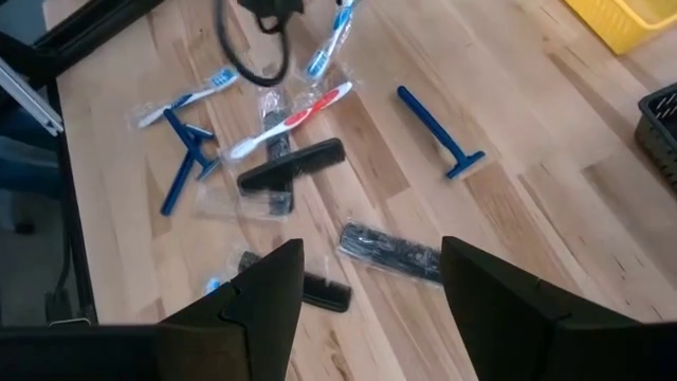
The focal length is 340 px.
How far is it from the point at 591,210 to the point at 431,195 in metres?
0.135

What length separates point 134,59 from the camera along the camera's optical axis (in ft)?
1.664

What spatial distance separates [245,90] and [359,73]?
0.148 m

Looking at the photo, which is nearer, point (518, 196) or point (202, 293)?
point (518, 196)

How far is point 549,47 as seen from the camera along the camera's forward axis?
335mm

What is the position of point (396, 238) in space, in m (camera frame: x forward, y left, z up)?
(0.331, -0.050, -0.046)

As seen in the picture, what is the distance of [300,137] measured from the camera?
392mm

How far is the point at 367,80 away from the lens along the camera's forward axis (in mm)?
385

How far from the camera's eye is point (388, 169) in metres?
0.352

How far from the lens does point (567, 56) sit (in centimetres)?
32.8

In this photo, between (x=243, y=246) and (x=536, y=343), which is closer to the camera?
(x=536, y=343)

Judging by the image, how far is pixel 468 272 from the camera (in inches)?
3.40

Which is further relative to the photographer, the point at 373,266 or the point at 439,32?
the point at 439,32

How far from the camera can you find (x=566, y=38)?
332 millimetres

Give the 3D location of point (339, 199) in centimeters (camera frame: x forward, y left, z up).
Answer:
(36.0, 0.6, -0.9)

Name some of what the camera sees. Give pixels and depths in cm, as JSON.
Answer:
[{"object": "toothbrushes", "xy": [288, 121], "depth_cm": 39.0}, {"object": "combs", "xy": [291, 167], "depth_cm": 38.0}, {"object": "razors", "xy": [439, 133], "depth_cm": 33.5}]

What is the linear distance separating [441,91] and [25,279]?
6.867ft

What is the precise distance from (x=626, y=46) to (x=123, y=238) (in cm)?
57.3
